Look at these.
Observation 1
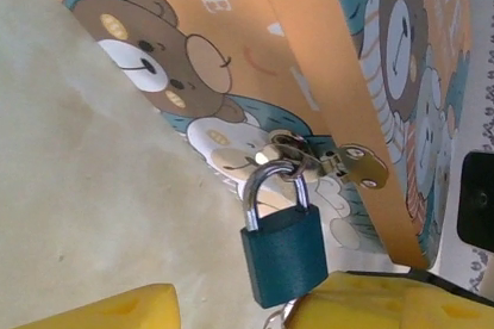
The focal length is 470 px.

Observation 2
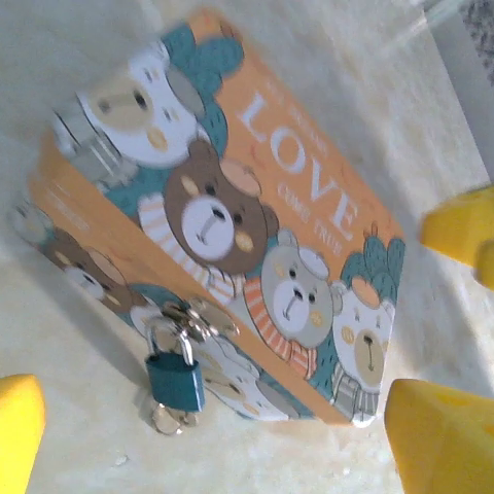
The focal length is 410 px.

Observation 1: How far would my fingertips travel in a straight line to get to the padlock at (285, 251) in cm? 4.0 centimeters
